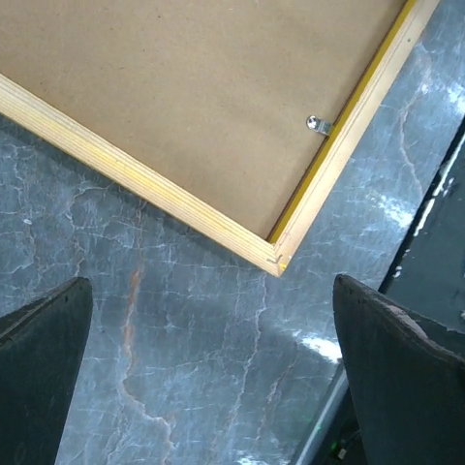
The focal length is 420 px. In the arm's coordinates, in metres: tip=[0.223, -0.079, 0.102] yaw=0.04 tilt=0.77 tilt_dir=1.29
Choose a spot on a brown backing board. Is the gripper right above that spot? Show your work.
Brown backing board: at (196, 79)
Going straight down, the gripper lands at: (162, 241)
Error right in the picture ~ 0.019 m
Error up in the picture ~ 0.088 m
Picture right, in the arm's axes = (cos(yaw), sin(yaw)) = (cos(0.04), sin(0.04)) = (0.999, 0.040)
Picture up, in the arm's axes = (-sin(yaw), cos(yaw)) = (-0.040, 0.999)
Move = error right * picture right + error up * picture up = 0.019 * (0.999, 0.040) + 0.088 * (-0.040, 0.999) = (0.015, 0.089) m
Target = tip + move = (0.223, -0.079) + (0.015, 0.089) = (0.238, 0.010) m
Length of the move = sqrt(0.015**2 + 0.089**2) = 0.090 m
Lined up (within 0.02 m)? 0.090 >= 0.02, so no
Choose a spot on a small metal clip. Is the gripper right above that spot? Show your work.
Small metal clip: at (322, 126)
Going straight down, the gripper lands at: (162, 241)
Error right in the picture ~ 0.097 m
Error up in the picture ~ 0.066 m
Picture right, in the arm's axes = (cos(yaw), sin(yaw)) = (cos(0.04), sin(0.04)) = (0.999, 0.040)
Picture up, in the arm's axes = (-sin(yaw), cos(yaw)) = (-0.040, 0.999)
Move = error right * picture right + error up * picture up = 0.097 * (0.999, 0.040) + 0.066 * (-0.040, 0.999) = (0.094, 0.070) m
Target = tip + move = (0.223, -0.079) + (0.094, 0.070) = (0.317, -0.009) m
Length of the move = sqrt(0.094**2 + 0.070**2) = 0.117 m
Lined up (within 0.02 m)? 0.117 >= 0.02, so no
